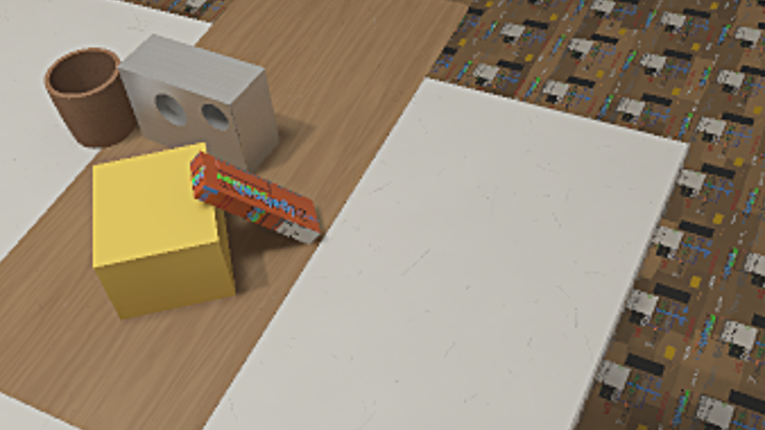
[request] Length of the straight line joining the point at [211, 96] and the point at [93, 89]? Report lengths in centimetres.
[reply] 19 centimetres
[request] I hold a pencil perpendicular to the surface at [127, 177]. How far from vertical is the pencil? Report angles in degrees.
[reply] 0 deg
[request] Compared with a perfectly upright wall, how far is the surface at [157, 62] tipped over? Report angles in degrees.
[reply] 90 deg
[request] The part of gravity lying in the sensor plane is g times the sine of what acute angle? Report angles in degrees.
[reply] 42 deg
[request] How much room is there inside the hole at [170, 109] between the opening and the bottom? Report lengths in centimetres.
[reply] 1 centimetre
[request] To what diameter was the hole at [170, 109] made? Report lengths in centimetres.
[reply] 4 centimetres
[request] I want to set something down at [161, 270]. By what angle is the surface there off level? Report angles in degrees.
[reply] 90 deg
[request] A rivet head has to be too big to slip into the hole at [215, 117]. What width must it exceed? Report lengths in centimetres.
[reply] 3 centimetres
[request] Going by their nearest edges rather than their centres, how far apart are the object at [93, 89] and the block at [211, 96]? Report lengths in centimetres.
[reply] 1 centimetre
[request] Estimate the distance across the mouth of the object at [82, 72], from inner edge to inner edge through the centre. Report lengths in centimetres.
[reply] 7 centimetres
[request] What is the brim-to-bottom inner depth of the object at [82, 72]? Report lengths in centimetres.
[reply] 6 centimetres
